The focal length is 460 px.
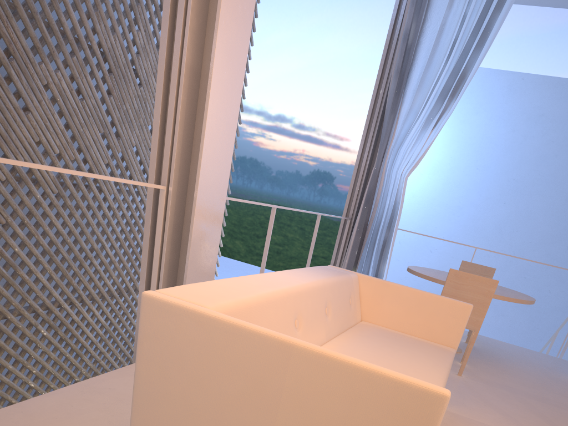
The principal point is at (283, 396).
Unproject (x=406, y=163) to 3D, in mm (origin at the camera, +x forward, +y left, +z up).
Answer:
(2645, -712, 1348)

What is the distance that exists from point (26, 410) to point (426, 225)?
8.59 m

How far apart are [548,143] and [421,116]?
20.8ft

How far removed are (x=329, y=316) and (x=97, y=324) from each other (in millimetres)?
2842

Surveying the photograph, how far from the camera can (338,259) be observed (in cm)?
293

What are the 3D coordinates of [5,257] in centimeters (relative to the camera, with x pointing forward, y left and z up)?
(254, 155, 77)

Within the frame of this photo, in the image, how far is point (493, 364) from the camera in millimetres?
2259

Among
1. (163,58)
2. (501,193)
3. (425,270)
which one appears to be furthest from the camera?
(501,193)

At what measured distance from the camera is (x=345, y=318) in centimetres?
139

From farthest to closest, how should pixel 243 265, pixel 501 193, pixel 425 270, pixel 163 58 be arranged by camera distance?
1. pixel 243 265
2. pixel 501 193
3. pixel 425 270
4. pixel 163 58

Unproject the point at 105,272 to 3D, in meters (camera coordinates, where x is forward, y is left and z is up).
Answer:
(3.48, 1.36, 0.95)

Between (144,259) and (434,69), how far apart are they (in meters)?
2.14

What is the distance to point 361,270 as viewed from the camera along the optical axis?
2.94 meters

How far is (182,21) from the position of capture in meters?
1.07

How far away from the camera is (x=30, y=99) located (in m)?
2.40

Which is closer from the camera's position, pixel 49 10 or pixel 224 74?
pixel 224 74

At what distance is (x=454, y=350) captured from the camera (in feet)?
4.76

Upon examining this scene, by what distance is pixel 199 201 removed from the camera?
1.20 metres

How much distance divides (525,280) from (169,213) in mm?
8260

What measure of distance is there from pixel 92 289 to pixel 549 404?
9.76ft

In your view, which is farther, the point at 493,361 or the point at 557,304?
the point at 557,304

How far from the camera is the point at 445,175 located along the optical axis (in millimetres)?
7976

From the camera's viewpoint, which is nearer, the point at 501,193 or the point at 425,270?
the point at 425,270
